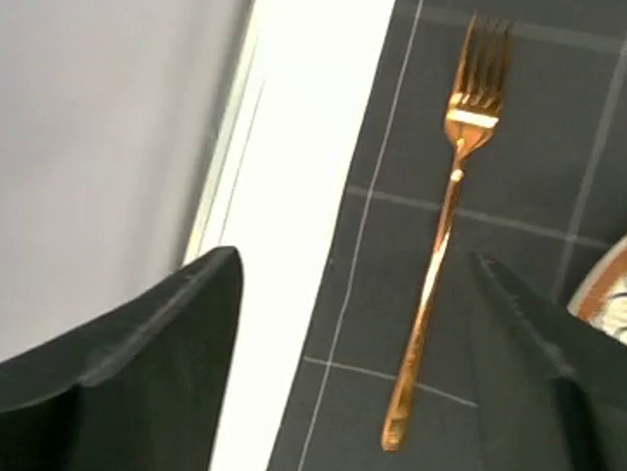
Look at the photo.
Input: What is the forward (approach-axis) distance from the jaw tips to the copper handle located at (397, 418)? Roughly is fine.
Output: 4 cm
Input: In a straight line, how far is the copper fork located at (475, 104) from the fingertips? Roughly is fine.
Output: 18 cm
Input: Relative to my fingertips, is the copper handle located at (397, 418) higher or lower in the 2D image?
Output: Lower
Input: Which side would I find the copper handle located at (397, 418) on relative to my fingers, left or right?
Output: Right
